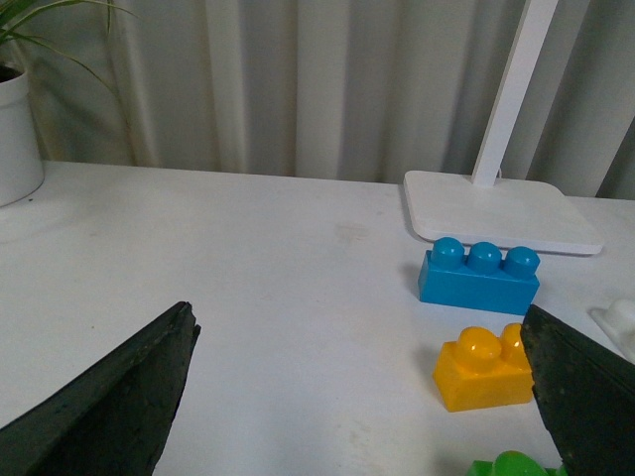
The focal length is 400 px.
distance from camera to pixel (61, 44):
56.0 cm
camera depth of pixel (79, 226):
45.1 cm
nearer of pixel (433, 224) and pixel (190, 270):
pixel (190, 270)
depth reading for pixel (240, 336):
32.6 cm
deeper object, pixel (615, 193) vs pixel (621, 239):
pixel (615, 193)
pixel (190, 270) to pixel (433, 224) straight line:
27.2 cm
